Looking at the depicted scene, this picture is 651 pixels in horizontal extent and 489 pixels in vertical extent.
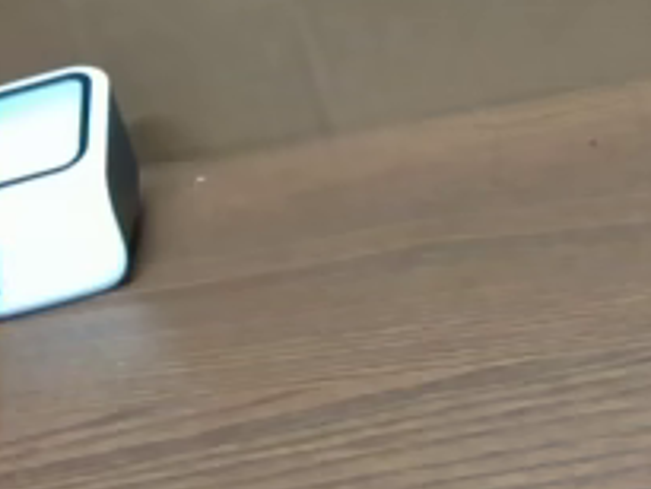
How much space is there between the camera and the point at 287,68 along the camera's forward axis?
2.108 ft

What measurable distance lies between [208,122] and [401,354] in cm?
29.0

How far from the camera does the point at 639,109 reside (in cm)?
56.3

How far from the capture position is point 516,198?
0.52 m

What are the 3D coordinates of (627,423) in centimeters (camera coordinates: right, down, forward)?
(10.7, 6.3, 36.2)

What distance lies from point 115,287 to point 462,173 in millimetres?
194

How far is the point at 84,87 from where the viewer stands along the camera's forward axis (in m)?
0.59

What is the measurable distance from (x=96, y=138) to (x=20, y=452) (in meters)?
0.18

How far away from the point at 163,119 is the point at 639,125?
307mm

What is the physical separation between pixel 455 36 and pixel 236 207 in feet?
0.54

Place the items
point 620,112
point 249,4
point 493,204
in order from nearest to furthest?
point 493,204 → point 620,112 → point 249,4

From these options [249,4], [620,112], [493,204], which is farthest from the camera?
[249,4]

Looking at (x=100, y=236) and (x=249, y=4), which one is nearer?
(x=100, y=236)

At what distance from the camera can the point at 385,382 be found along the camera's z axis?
42.2 cm

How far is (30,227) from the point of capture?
538mm

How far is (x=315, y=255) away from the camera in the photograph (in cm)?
52.9

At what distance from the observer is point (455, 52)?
2.009 feet

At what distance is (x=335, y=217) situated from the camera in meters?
0.56

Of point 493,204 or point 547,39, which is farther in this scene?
point 547,39

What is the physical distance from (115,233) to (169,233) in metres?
0.06

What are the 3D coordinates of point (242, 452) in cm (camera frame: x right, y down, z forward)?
(-3.1, 7.9, 41.2)

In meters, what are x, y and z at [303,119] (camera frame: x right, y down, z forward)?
(-0.013, -0.081, 0.658)
